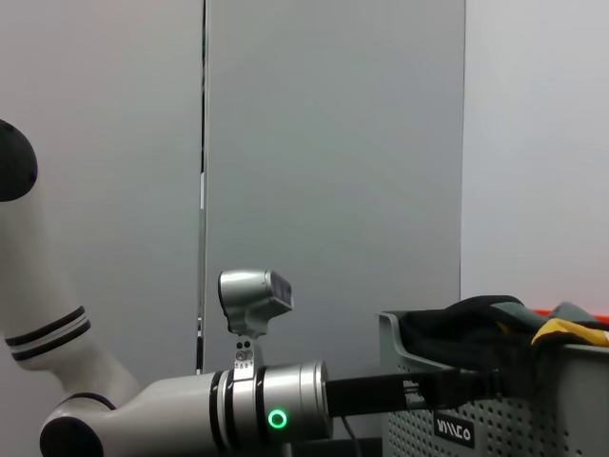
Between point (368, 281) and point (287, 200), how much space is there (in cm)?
16.2

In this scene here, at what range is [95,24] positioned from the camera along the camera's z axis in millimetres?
708

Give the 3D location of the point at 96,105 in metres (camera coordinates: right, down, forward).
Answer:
(-0.261, -0.153, 0.709)

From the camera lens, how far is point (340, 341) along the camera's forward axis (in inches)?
31.22

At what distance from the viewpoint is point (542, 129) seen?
72.1cm

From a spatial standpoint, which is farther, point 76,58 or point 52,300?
point 76,58

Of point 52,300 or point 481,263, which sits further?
point 481,263

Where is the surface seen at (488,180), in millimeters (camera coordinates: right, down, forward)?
(247, -69, 805)

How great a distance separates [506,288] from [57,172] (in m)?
0.588

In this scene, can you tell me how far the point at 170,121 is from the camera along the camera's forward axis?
732 millimetres

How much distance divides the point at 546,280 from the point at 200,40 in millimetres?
528

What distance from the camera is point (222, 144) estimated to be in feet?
2.461

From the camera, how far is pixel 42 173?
0.694m

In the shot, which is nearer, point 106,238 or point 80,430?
point 80,430

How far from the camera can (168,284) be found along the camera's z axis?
0.733 metres

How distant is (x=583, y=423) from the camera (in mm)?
382

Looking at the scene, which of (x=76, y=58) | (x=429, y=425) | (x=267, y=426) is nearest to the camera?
(x=267, y=426)

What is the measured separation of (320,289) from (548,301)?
288 mm

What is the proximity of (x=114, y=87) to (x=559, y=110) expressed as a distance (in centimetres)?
54.1

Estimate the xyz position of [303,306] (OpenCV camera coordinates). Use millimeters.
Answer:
(-10, 103, 779)

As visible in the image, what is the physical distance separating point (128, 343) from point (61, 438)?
1.076 feet

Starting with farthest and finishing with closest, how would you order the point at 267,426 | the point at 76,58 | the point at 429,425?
the point at 76,58, the point at 429,425, the point at 267,426

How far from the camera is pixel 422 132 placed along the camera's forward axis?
2.734ft
